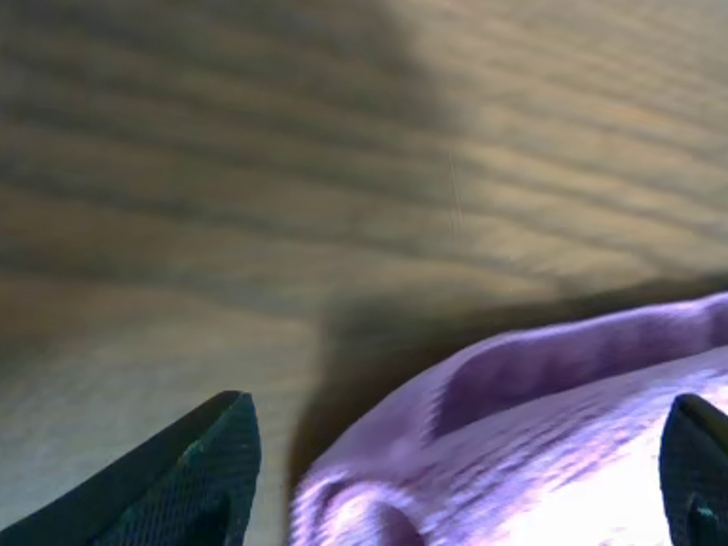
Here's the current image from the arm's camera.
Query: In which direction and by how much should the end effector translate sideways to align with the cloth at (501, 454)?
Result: 1 centimetre right
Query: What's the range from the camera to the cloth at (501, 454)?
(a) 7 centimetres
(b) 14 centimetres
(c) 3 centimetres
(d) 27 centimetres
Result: b
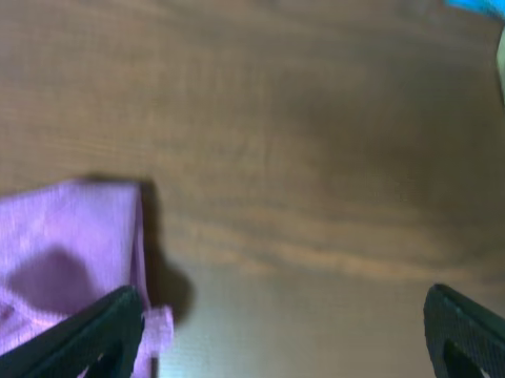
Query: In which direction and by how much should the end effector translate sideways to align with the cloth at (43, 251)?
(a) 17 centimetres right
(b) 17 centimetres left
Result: b
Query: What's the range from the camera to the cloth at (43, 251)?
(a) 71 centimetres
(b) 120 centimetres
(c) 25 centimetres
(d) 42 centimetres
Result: c
